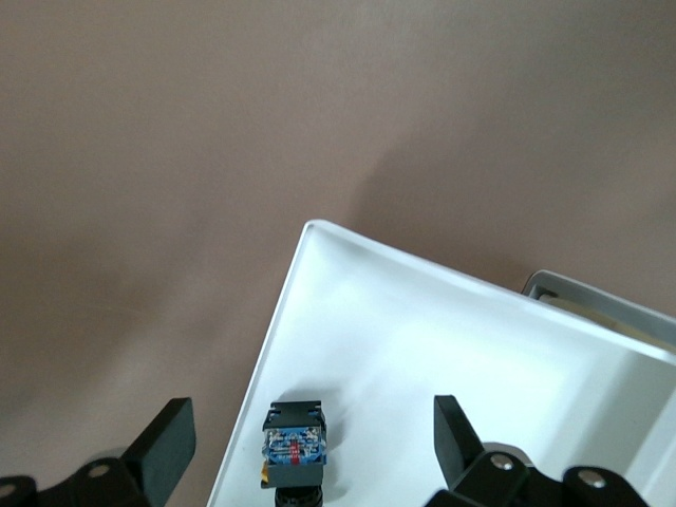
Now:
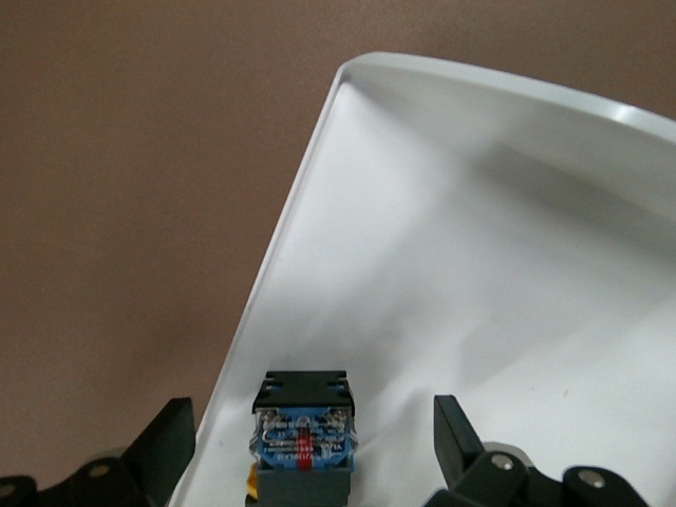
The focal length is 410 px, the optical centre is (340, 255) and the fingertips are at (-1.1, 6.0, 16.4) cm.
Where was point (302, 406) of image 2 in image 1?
[292, 427]
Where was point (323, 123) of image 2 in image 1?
[299, 252]
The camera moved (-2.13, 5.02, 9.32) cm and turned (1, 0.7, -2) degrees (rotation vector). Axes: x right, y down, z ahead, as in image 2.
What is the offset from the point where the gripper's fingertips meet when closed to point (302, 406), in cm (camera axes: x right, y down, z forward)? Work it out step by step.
In image 1: (292, 427)
Lens distortion: small
With the camera's turn undone = (292, 427) rotated by (-1, -0.7, 2) degrees = (280, 434)
Parallax in y = 434 - 406 = 28 px
Pixels from centre = 434 - 255 = 179 px
Depth = (focal length * move down - pixels from centre * move ahead) / parallax = (410 * 5.02 - 179 * 9.32) / 28 = (2058.2 - 1668.28) / 28 = 389.92 / 28 = 13.9 cm
Right of the camera = (x - centre x) * depth / focal length = (302 - 340) * 13.9 / 410 = -1.3 cm
Down from the camera = (y - centre y) * depth / focal length = (406 - 255) * 13.9 / 410 = 5.1 cm
Offset = (right, down, depth) - fingertips = (-1.3, 5.1, 13.9) - (-1.1, 6.0, 16.4) = (-0.2, -0.9, -2.5) cm
Would the fingertips close on that exact spot? maybe
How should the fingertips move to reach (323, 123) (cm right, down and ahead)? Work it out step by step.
In image 1: (299, 252)
Lens distortion: small
With the camera's turn undone = (299, 252) rotated by (-1, -0.7, 2) degrees = (294, 258)
Parallax in y = 258 - 123 = 135 px
Pixels from centre = 258 - 255 = 3 px
Depth = (focal length * move down - pixels from centre * move ahead) / parallax = (410 * 5.02 - 3 * 9.32) / 135 = (2058.2 - 27.96) / 135 = 2030.24 / 135 = 15.0 cm
Right of the camera = (x - centre x) * depth / focal length = (323 - 340) * 15.0 / 410 = -0.6 cm
Down from the camera = (y - centre y) * depth / focal length = (123 - 255) * 15.0 / 410 = -4.8 cm
Offset = (right, down, depth) - fingertips = (-0.6, -4.8, 15.0) - (-1.1, 6.0, 16.4) = (0.5, -10.8, -1.4) cm
Would the fingertips close on that exact spot? no
